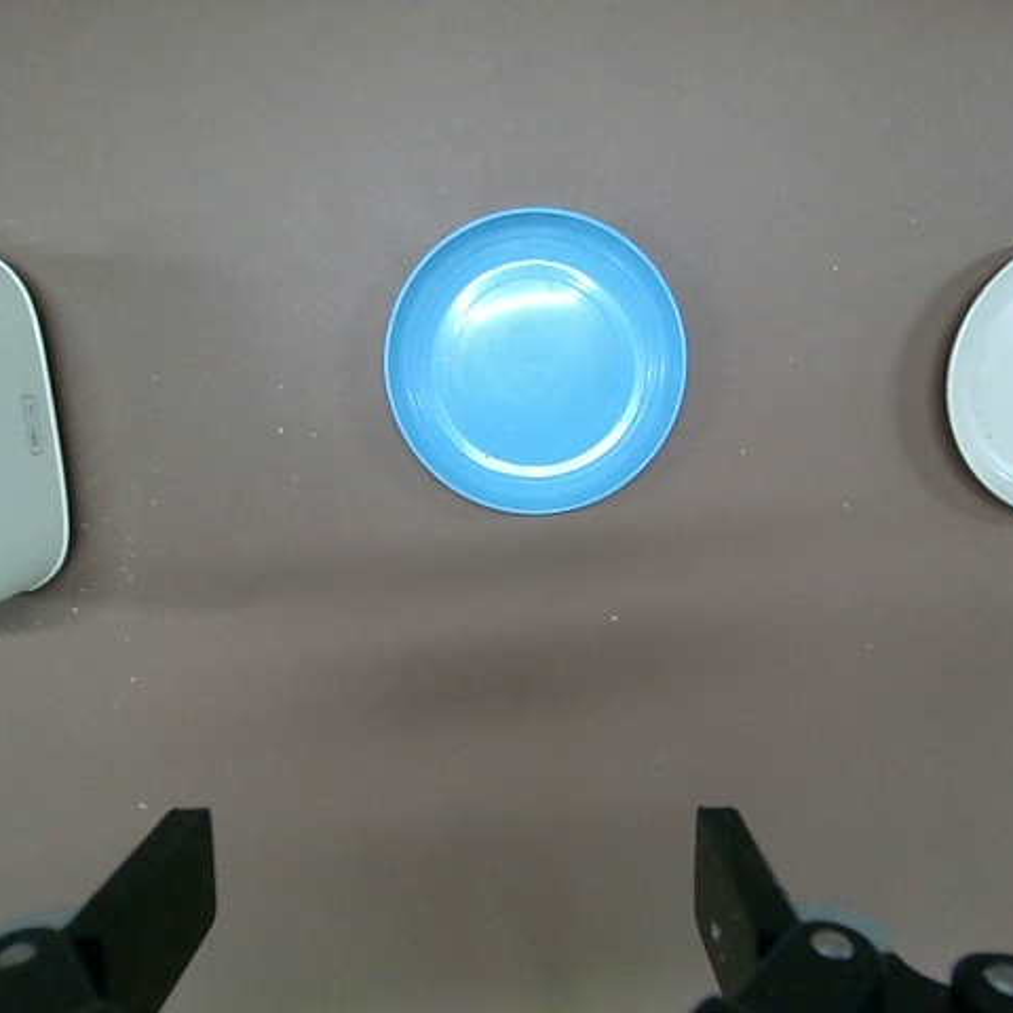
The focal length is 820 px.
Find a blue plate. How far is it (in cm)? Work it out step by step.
Location: (537, 332)
Endpoints: (534, 209), (534, 513)
Apparent size = 513 - 209 = 304 px
Real size ≈ 20.0 cm
Distance from the camera = focal length * real size / apparent size = 820 * 20.0 / 304 = 53.9 cm
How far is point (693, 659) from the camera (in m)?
0.60
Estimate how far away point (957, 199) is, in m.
0.55
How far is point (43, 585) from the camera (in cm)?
58.0
